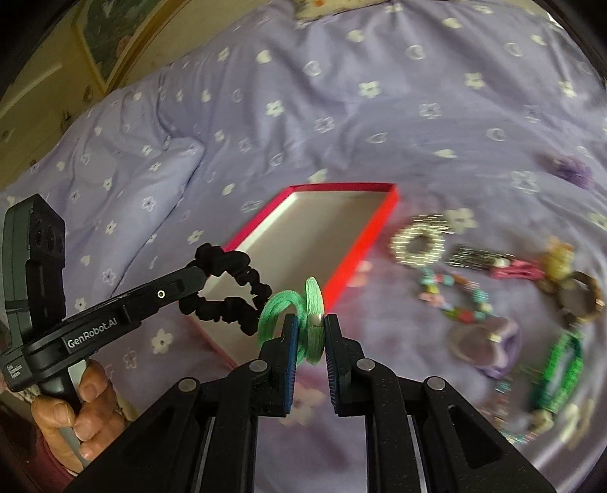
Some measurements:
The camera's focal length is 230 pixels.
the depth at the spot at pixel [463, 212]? Approx. 0.233 m.
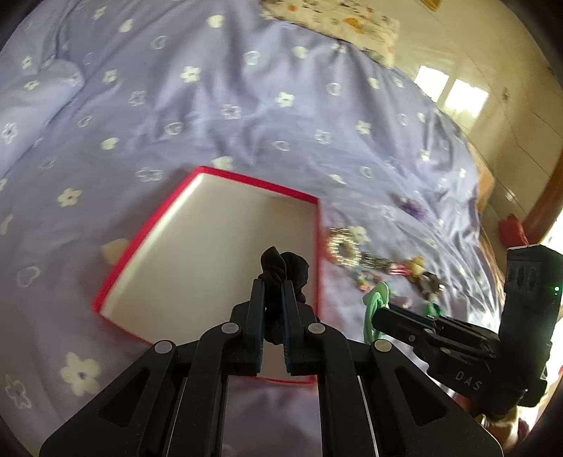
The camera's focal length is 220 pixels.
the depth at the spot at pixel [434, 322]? Approx. 0.128 m.
